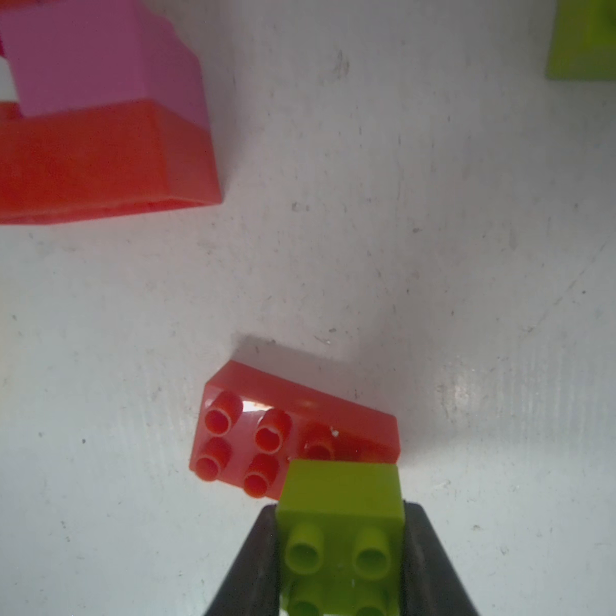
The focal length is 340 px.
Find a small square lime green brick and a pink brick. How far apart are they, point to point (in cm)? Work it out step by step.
Small square lime green brick: at (341, 505), depth ≈ 8.1 cm
Pink brick: at (91, 52), depth ≈ 7.5 cm
Difference in the image plane ≈ 11.0 cm
Depth difference = 8.1 − 7.5 = 0.6 cm
Straight-line distance = √(difference in the image plane² + depth difference²) = √(11.0² + 0.6²) = 11.0 cm
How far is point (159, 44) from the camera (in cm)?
8.1
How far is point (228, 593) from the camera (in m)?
0.063
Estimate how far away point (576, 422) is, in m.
0.115
